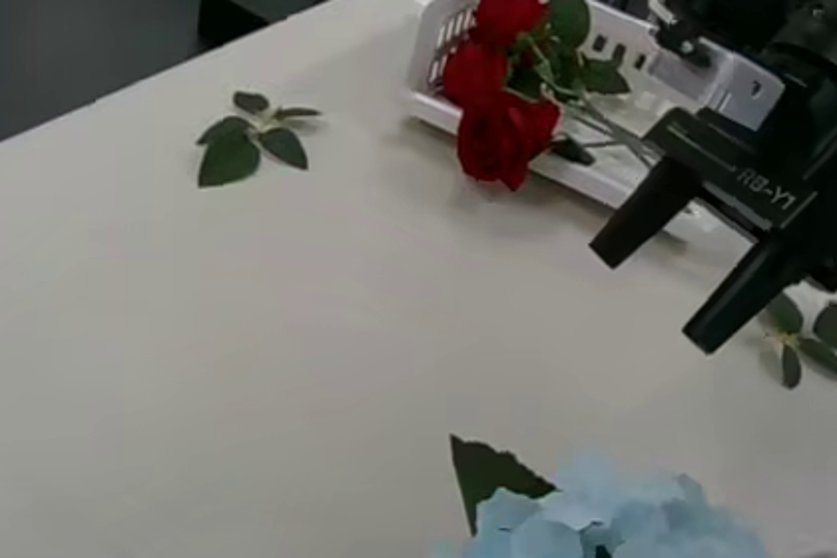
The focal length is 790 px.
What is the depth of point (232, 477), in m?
0.42
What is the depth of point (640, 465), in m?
0.51
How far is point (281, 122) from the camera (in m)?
0.73
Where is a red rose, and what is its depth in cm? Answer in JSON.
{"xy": [505, 138], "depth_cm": 68.0}
